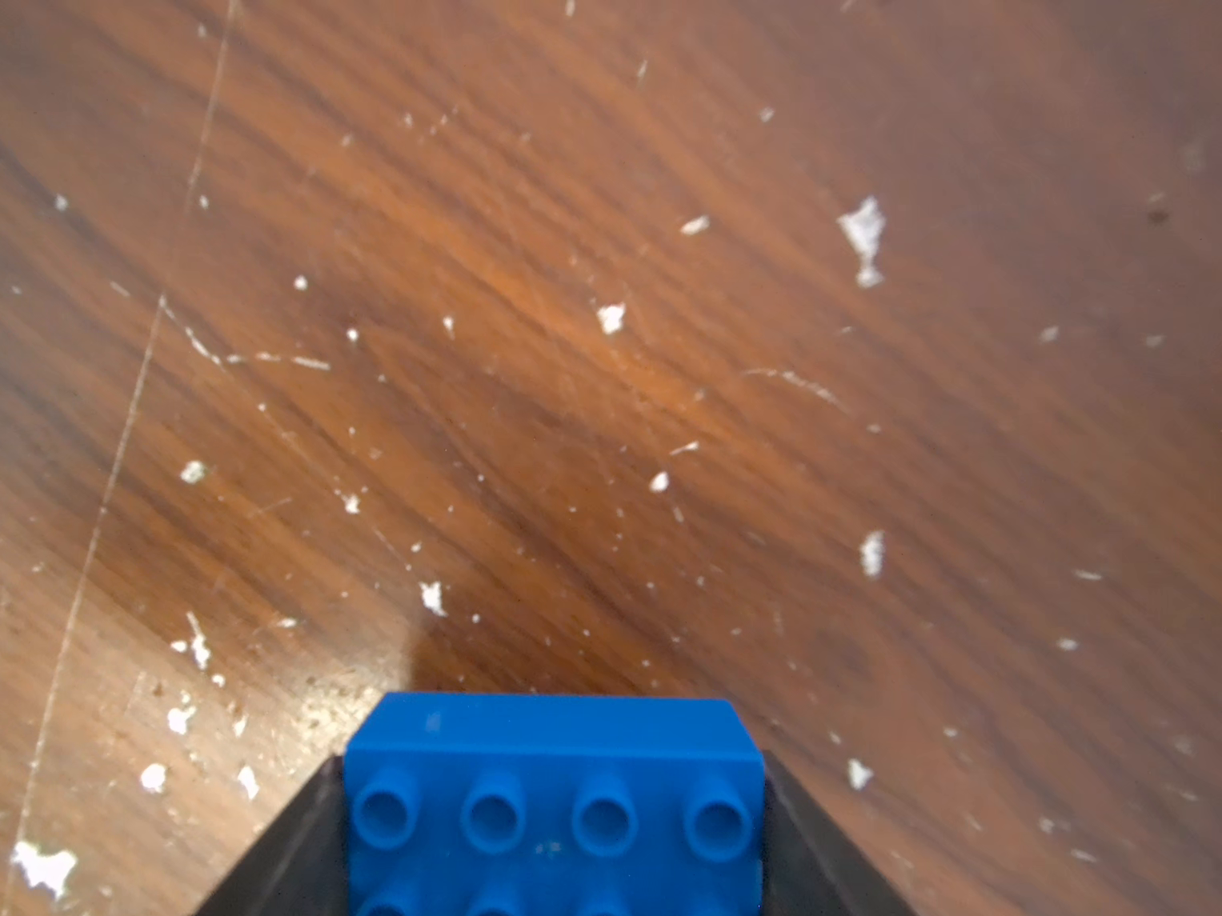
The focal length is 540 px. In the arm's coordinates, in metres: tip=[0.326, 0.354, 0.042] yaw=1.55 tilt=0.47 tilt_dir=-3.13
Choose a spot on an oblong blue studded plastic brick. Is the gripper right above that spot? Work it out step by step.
Oblong blue studded plastic brick: pixel (555, 797)
Where the gripper would land: (537, 791)
Error right in the picture ≈ 0.003 m
Error up in the picture ≈ 0.009 m
Picture right, in the arm's axes = (cos(yaw), sin(yaw)) = (cos(1.55), sin(1.55)) = (0.021, 1.000)
Picture up, in the arm's axes = (-sin(yaw), cos(yaw)) = (-1.000, 0.021)
Move = error right × picture right + error up × picture up = 0.003 × (0.021, 1.000) + 0.009 × (-1.000, 0.021) = (-0.009, 0.003) m
Goal = tip + move = (0.326, 0.354) + (-0.009, 0.003) = (0.317, 0.357) m
Distance to move = √((-0.009)² + 0.003²) = 0.009 m
Lined up (within 0.02 m)? 0.009 < 0.02, so yes
